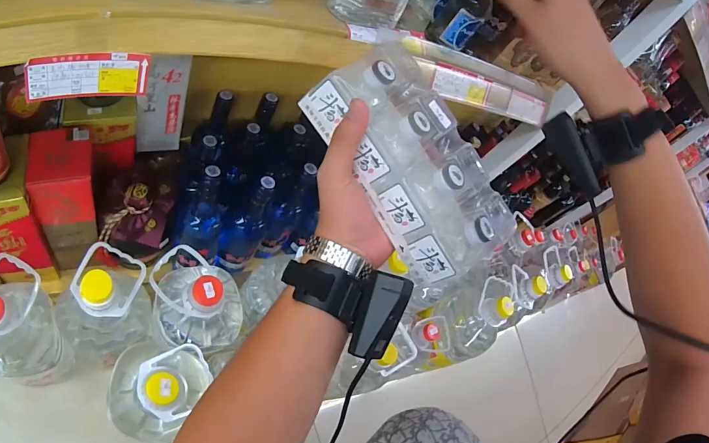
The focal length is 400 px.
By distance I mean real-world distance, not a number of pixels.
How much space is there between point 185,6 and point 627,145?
33.9 cm

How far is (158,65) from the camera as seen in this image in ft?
1.516

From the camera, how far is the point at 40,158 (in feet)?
1.356

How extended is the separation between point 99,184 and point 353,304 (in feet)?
1.548

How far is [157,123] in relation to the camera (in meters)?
0.565

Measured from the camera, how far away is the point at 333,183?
1.024ft

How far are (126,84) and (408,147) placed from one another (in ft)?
0.718

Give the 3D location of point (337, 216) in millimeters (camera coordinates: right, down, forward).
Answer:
(-13, -4, 319)

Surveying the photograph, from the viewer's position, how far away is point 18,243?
1.400ft

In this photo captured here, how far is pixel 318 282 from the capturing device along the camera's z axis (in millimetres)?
309

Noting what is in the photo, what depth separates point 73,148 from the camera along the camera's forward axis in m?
0.396

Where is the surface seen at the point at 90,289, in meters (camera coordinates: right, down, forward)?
(-0.320, 0.078, 0.405)

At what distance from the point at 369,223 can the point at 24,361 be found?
1.718 feet

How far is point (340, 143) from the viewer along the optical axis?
0.987 ft

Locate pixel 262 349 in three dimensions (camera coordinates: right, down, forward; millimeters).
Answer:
(-68, 96, 284)

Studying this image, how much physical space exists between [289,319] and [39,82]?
0.867 ft

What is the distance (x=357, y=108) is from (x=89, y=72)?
198mm

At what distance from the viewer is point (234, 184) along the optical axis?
2.278 feet
